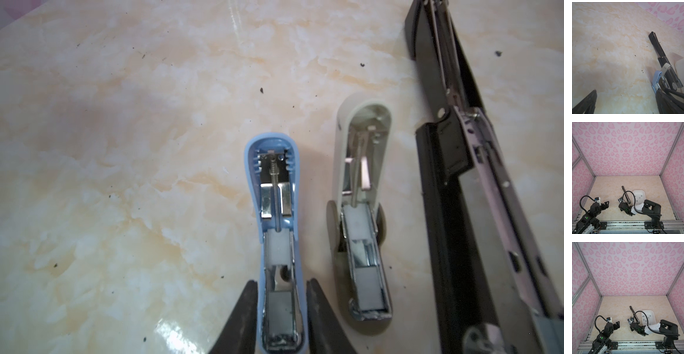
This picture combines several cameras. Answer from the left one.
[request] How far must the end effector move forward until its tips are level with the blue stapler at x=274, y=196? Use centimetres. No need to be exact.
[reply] 3 centimetres
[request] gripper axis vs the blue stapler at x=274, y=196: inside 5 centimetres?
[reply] Yes
